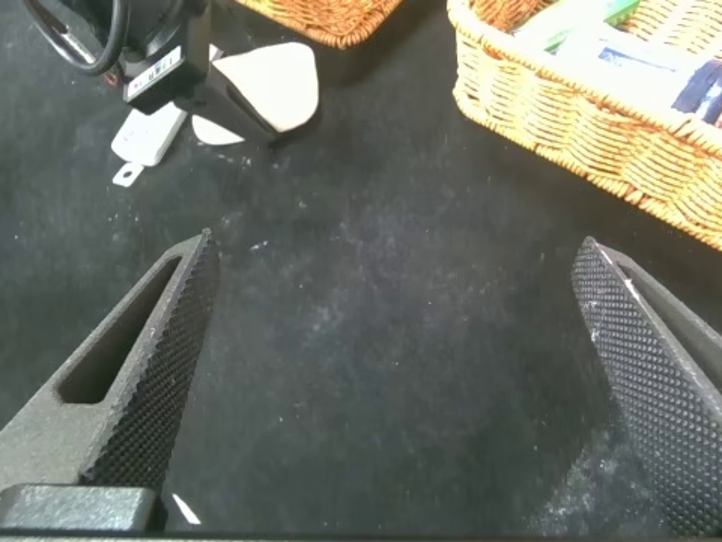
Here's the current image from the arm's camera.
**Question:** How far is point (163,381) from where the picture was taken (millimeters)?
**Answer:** approx. 94mm

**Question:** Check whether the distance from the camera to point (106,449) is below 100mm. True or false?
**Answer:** true

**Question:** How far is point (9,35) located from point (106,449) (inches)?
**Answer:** approx. 21.0in

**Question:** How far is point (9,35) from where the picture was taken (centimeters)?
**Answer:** approx. 45.0cm

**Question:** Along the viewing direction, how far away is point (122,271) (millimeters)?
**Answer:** approx. 315mm

